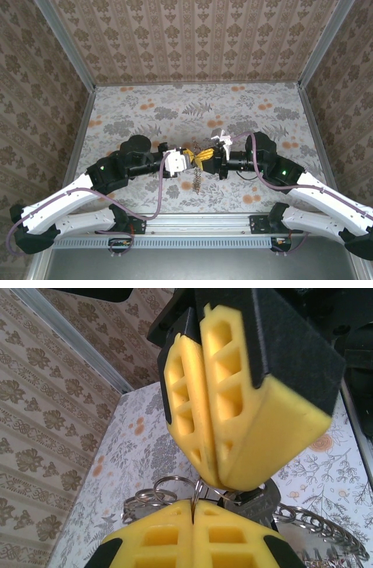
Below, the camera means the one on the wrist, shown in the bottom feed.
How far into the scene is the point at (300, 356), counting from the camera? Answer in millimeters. 71
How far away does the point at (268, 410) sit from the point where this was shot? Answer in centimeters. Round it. 6
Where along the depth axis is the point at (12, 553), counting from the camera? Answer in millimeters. 553
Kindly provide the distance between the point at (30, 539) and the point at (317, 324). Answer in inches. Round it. 30
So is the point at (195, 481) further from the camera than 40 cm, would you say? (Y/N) Y.
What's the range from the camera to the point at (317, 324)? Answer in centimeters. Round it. 10
